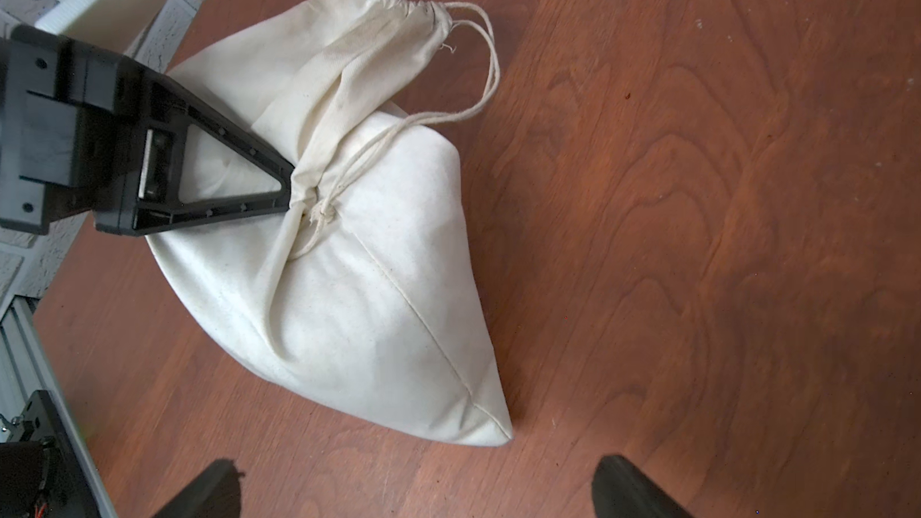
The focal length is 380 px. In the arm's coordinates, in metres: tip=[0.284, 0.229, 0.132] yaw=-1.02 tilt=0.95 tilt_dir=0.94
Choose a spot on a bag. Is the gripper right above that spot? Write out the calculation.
Bag: pixel (339, 302)
Spot straight below the gripper: (534, 456)
Error right in the image ≈ -0.060 m
Error up in the image ≈ 0.059 m
Image right, in the arm's axes = (cos(yaw), sin(yaw)) = (cos(-1.02), sin(-1.02)) = (0.523, -0.852)
Image up, in the arm's axes = (-sin(yaw), cos(yaw)) = (0.852, 0.523)
Move = error right · image right + error up · image up = -0.060 · (0.523, -0.852) + 0.059 · (0.852, 0.523) = (0.019, 0.082) m
New position = tip + move = (0.284, 0.229) + (0.019, 0.082) = (0.303, 0.311) m
Distance to move = √(0.019² + 0.082²) = 0.084 m
Lined up (within 0.02 m)? 0.084 ≥ 0.02, so no
